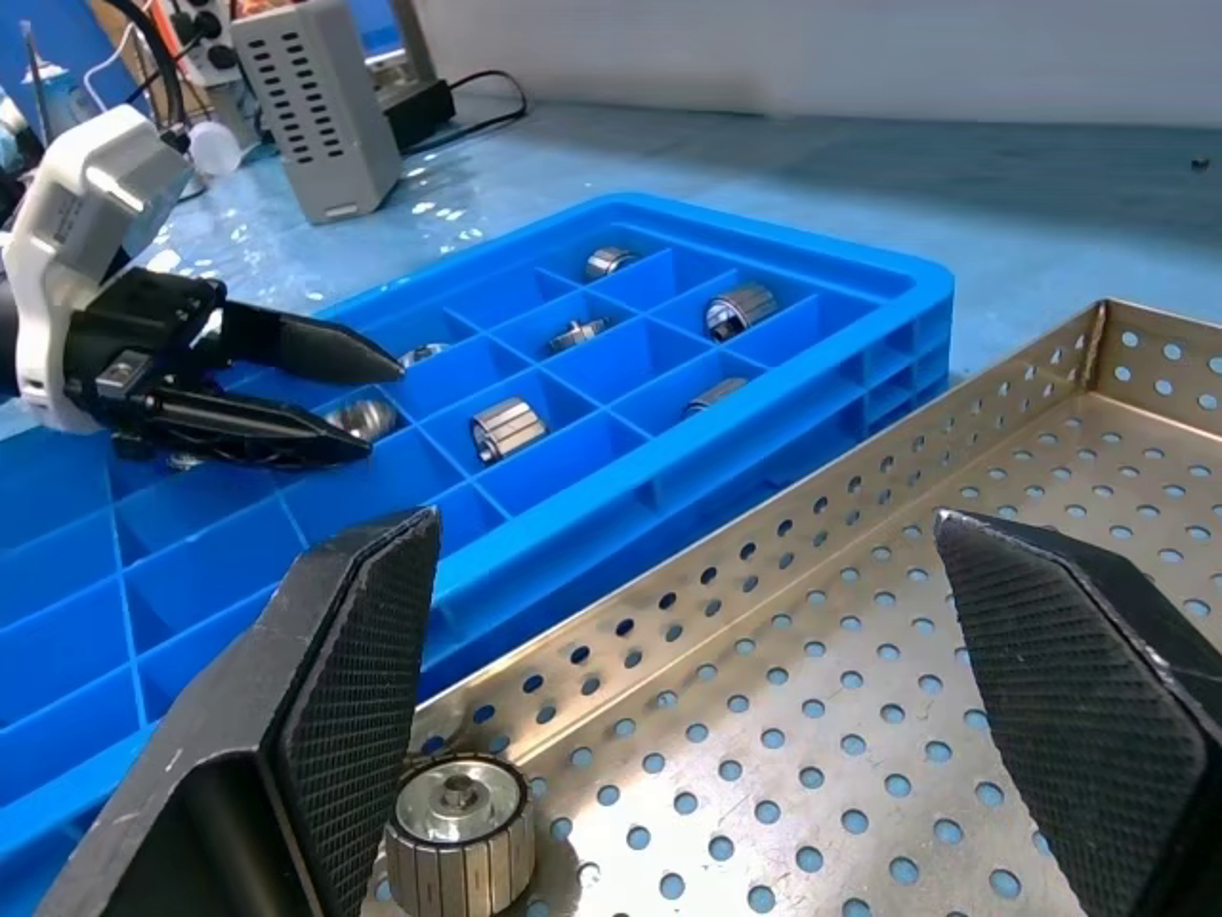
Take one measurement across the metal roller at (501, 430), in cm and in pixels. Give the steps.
True size ≈ 2.5 cm
Edges: (476, 443), (536, 413)
Size in the image = √((536 − 476)² + (443 − 413)²) = 67 px
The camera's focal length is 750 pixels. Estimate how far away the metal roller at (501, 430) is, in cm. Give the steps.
Depth = focal length × true size ÷ size in the image = 750 × 2.5 ÷ 67 = 28.0 cm
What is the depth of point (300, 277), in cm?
59.6
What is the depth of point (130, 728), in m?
0.214
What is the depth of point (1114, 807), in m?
0.067
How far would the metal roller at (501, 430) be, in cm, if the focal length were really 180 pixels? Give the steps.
Depth = focal length × true size ÷ size in the image = 180 × 2.5 ÷ 67 = 6.7 cm
